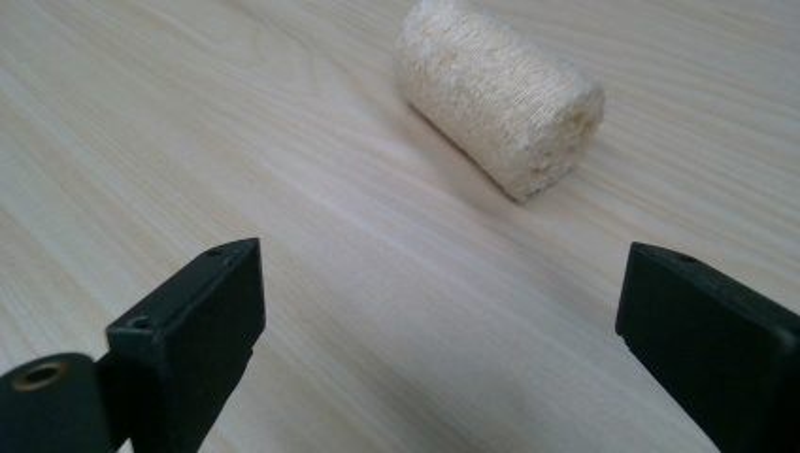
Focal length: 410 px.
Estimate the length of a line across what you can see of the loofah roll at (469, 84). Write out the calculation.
Real span ≈ 8.6 cm
Edge pixels: (398, 36), (576, 155)
Apparent span = √((576 − 398)² + (155 − 36)²) = 214 px
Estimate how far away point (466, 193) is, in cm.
17.2
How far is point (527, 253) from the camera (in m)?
0.158
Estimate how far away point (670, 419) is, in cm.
12.8
